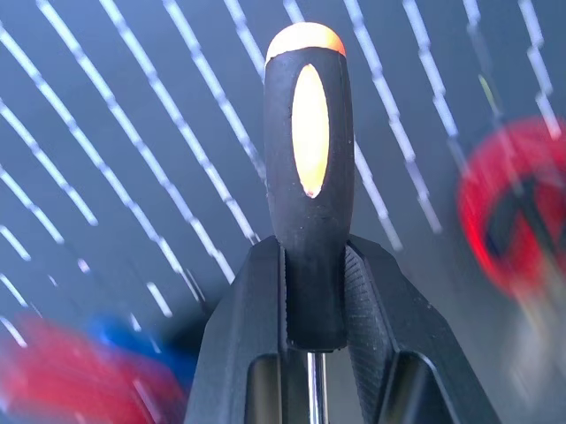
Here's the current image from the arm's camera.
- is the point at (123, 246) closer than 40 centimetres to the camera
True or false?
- True.
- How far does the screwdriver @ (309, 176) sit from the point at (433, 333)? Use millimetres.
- ~40 millimetres.
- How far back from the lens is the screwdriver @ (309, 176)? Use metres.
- ~0.079 metres.
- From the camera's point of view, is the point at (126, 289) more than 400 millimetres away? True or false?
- False.
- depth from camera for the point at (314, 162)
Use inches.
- ~3.1 inches.
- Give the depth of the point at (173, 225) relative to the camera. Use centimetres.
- ~16.5 centimetres.
